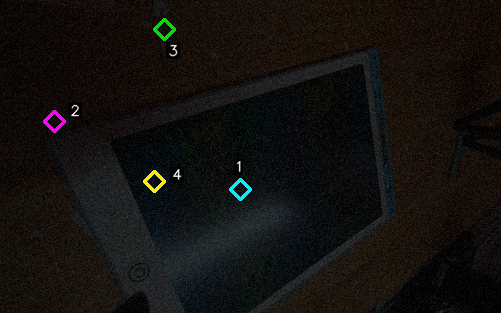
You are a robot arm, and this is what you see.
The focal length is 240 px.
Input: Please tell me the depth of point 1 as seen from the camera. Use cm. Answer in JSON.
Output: {"value_cm": 20.1}
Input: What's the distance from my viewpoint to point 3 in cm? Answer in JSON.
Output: {"value_cm": 17.0}
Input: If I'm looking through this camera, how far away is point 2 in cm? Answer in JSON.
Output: {"value_cm": 15.2}
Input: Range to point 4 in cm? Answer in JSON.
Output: {"value_cm": 17.4}
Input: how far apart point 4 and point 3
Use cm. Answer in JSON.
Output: {"value_cm": 9.5}
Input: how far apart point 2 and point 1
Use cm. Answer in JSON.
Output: {"value_cm": 12.5}
